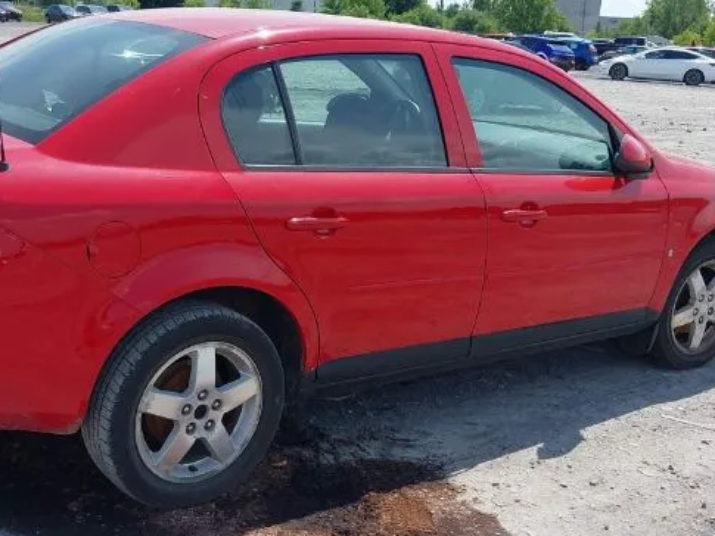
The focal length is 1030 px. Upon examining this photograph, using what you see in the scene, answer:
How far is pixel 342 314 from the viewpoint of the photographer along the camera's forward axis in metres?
3.88

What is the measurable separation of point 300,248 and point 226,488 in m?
0.91

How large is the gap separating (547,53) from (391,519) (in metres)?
43.9

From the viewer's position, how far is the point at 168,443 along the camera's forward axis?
3499 millimetres

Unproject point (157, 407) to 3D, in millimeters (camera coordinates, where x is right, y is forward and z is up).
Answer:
(-678, 3432, -472)

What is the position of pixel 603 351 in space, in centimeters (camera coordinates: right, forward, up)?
(136, 584, -46)

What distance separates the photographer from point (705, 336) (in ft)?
18.6

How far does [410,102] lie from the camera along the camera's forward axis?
4227 millimetres

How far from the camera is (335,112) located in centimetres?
400

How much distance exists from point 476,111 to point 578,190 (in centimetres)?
63

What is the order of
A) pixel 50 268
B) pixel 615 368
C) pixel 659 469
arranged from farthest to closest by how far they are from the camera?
pixel 615 368
pixel 659 469
pixel 50 268

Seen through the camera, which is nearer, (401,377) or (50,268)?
(50,268)

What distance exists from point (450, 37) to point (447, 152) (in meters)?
0.55

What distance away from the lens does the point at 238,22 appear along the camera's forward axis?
3993 mm

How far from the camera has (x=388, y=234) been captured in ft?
12.9

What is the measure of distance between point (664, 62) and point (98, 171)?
134ft

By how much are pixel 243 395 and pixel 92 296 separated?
72cm

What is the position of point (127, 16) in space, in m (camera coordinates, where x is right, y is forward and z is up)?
(-0.97, 4.29, 1.06)

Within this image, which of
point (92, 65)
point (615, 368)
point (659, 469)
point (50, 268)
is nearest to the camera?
point (50, 268)

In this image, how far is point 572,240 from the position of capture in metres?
4.66

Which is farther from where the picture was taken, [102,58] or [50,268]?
[102,58]

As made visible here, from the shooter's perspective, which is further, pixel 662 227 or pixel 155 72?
pixel 662 227

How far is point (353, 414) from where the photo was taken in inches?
183
